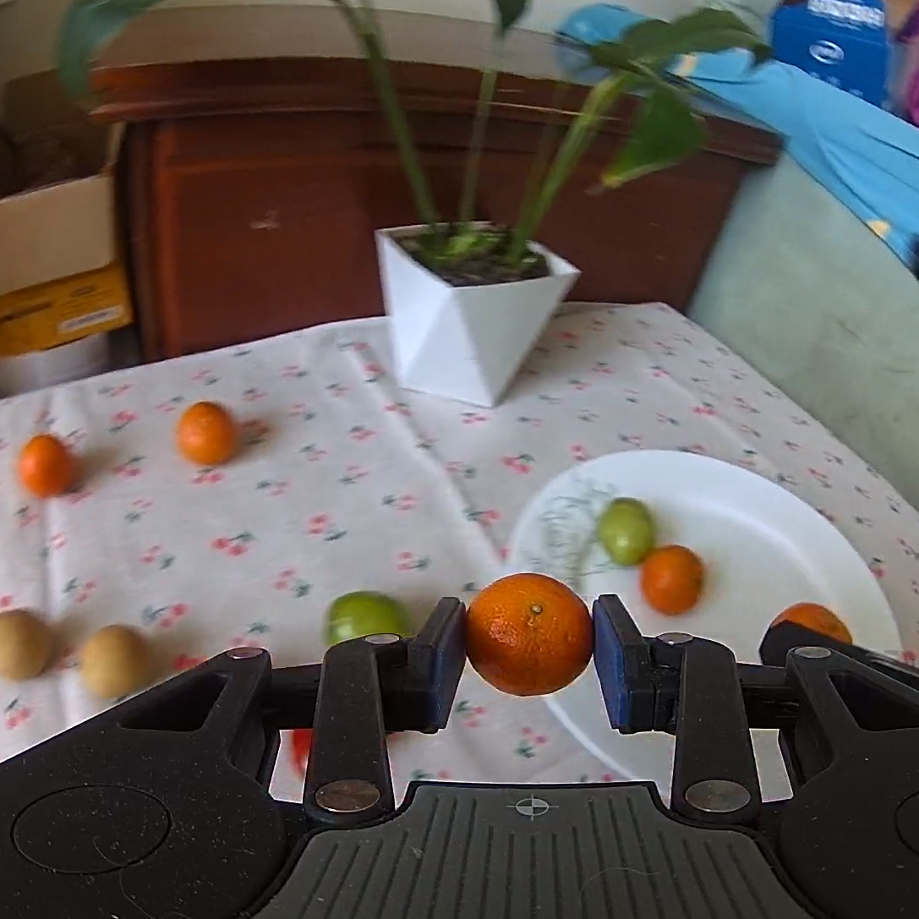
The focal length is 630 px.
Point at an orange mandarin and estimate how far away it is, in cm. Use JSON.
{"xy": [530, 627], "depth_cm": 13.0}
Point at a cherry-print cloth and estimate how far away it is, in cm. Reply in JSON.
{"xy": [381, 485], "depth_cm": 30.4}
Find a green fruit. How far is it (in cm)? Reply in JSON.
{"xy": [363, 616], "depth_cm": 21.8}
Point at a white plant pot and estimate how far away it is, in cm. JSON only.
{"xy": [475, 316], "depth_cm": 32.0}
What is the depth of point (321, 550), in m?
0.266
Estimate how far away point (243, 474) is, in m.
0.287
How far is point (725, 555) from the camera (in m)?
0.319
